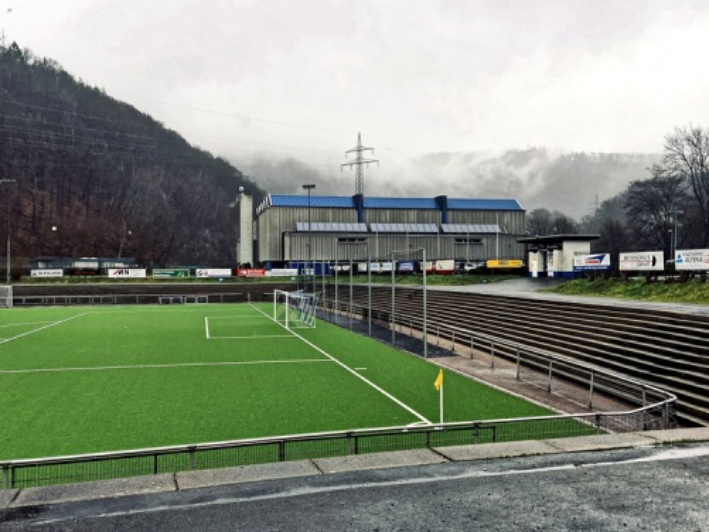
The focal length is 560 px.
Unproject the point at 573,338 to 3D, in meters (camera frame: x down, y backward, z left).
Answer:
(2.82, -21.36, -8.43)

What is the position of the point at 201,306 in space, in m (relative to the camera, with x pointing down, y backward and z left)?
(4.17, -56.79, 15.63)

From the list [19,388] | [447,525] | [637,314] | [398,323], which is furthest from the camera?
[398,323]

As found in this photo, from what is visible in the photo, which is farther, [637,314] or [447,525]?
[637,314]

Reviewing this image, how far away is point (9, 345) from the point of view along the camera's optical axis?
26.4 metres

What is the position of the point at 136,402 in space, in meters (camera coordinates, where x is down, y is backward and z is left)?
(3.80, -15.33, 6.04)

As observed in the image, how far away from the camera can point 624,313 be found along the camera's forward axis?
70.1ft

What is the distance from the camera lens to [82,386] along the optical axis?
17.3m

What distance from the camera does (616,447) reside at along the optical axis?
8.35 meters

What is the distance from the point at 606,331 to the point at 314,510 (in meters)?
17.3

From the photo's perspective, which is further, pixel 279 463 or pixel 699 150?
pixel 699 150

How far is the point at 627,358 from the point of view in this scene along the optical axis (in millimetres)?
17500

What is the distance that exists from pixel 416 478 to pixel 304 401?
8.57 meters

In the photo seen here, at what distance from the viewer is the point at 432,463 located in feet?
25.5

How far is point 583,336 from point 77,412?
57.3ft

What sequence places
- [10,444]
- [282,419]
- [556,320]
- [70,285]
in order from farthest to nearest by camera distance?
[70,285] > [556,320] > [282,419] > [10,444]

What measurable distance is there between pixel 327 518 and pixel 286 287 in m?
64.9

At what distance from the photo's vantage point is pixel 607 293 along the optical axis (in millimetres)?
31042

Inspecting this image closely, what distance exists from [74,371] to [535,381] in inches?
634

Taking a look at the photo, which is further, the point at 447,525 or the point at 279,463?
the point at 279,463

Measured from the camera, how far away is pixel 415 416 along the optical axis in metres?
13.7

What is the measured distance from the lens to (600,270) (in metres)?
39.4

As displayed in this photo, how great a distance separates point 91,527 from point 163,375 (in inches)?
552
